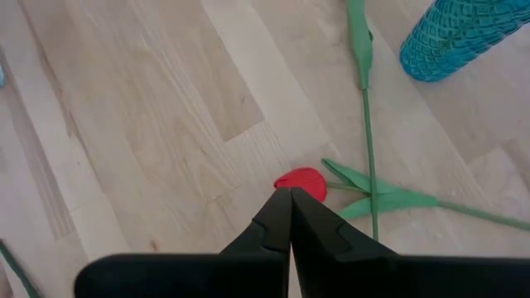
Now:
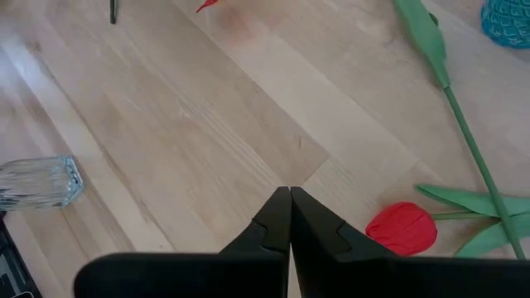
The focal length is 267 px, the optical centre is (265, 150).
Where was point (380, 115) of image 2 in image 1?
[313, 97]
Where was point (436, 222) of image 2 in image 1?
[328, 187]
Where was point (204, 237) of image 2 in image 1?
[128, 162]
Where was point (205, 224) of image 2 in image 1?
[133, 151]
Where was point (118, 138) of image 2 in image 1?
[63, 45]
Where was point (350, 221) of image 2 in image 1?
[265, 176]
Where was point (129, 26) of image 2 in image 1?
out of view
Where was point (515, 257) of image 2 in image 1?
[371, 224]
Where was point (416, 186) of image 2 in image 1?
[322, 159]
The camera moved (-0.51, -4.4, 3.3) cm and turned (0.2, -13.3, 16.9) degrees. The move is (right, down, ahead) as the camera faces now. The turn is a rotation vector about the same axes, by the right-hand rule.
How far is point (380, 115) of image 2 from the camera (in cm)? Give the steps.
Same point in image 1: (313, 97)
Lens distortion: small
Without the rotation = (313, 97) rotated by (-0.2, 13.3, -16.9) degrees = (361, 73)
Parallax in y = 73 - 115 = -42 px
Pixels from centre = 73 - 150 = -77 px
Depth = (focal length * move down - pixels from centre * move ahead) / parallax = (267 * (-4.4) - (-77) * 3.3) / (-42) = (-1174.8 - (-254.1)) / (-42) = -920.7 / (-42) = 21.9 cm
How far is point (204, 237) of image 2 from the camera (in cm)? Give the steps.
Same point in image 1: (128, 162)
Lens distortion: small
Without the rotation = (128, 162) rotated by (-0.2, 13.3, -16.9) degrees = (207, 189)
Parallax in y = 189 - 237 = -48 px
Pixels from centre = 189 - 150 = 39 px
Depth = (focal length * move down - pixels from centre * move ahead) / parallax = (267 * (-4.4) - 39 * 3.3) / (-48) = (-1174.8 - 128.7) / (-48) = -1303.5 / (-48) = 27.2 cm
